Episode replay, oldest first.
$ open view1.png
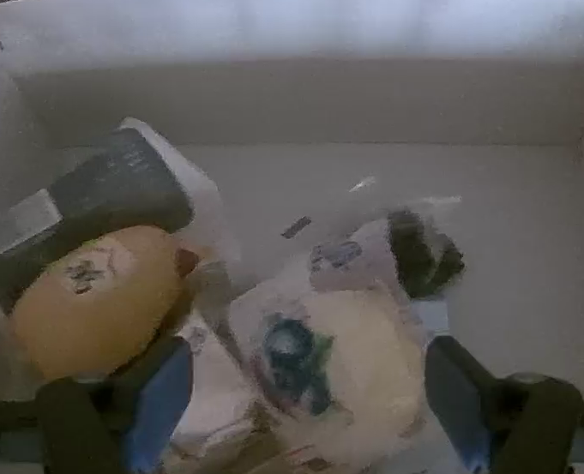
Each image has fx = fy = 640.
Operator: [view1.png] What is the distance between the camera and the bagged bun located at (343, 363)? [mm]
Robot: 194 mm
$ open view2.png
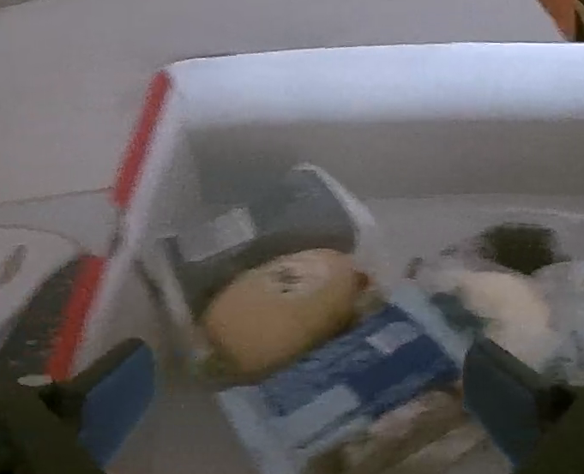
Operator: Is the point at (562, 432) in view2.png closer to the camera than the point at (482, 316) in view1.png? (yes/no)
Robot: yes
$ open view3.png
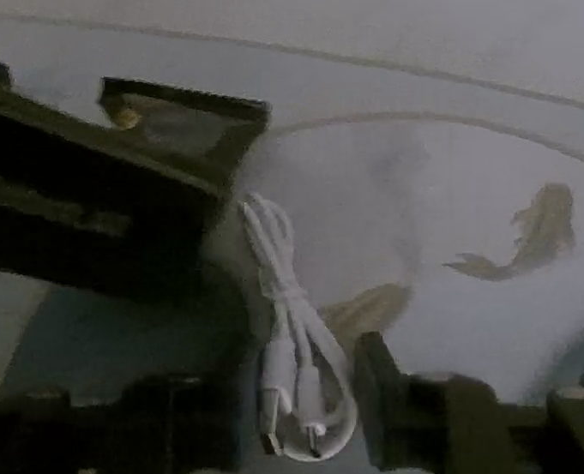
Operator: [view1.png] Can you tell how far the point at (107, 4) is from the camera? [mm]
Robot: 239 mm
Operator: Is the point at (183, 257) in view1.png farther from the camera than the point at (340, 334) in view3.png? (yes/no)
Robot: yes
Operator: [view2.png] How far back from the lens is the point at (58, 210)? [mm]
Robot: 422 mm
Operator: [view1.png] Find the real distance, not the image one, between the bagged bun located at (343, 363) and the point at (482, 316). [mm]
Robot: 97 mm
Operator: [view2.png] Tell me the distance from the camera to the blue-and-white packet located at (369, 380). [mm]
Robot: 247 mm
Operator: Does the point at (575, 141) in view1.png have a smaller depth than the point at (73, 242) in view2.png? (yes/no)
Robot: yes
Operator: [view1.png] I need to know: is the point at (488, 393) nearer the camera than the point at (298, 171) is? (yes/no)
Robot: yes
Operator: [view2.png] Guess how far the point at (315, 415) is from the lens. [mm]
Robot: 239 mm
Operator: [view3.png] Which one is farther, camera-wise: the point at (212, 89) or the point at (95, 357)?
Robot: the point at (212, 89)
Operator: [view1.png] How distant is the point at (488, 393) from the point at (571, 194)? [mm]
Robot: 214 mm
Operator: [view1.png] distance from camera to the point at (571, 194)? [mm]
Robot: 280 mm
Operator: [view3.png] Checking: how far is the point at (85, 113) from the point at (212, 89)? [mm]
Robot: 48 mm
